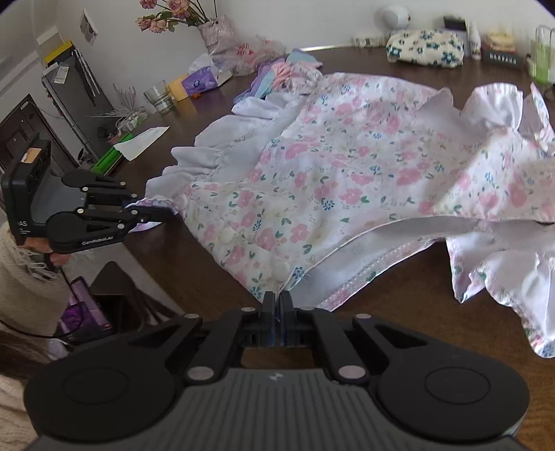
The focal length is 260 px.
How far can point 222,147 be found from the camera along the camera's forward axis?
337 millimetres

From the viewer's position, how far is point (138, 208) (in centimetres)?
25.6

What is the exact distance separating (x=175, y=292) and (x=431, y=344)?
0.205m

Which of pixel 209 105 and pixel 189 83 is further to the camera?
pixel 189 83

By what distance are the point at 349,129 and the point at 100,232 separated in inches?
11.45

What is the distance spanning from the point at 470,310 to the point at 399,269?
5.7 centimetres

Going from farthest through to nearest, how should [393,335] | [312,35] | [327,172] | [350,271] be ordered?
[312,35]
[327,172]
[350,271]
[393,335]

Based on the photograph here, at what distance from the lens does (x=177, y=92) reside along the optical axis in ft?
2.495

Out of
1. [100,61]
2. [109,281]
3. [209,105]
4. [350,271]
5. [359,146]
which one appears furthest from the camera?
[100,61]

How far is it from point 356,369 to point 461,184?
0.173 m

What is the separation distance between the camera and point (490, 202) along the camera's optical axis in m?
0.149

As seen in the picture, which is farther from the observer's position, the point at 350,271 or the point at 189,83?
the point at 189,83

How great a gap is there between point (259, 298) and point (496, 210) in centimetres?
19.1

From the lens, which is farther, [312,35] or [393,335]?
[312,35]

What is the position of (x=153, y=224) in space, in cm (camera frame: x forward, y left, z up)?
(28.8, 15.1, 1.3)

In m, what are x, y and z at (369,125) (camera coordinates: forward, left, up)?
(0.269, -0.106, 0.128)

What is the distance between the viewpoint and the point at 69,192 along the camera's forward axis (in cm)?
21.9

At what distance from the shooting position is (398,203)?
0.586 feet

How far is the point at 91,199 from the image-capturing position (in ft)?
0.785

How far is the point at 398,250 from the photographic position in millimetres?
157

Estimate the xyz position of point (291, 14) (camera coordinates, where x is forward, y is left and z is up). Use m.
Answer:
(0.626, -0.044, 0.732)

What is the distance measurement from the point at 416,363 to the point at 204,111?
63.4cm

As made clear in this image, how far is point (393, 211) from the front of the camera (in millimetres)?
175
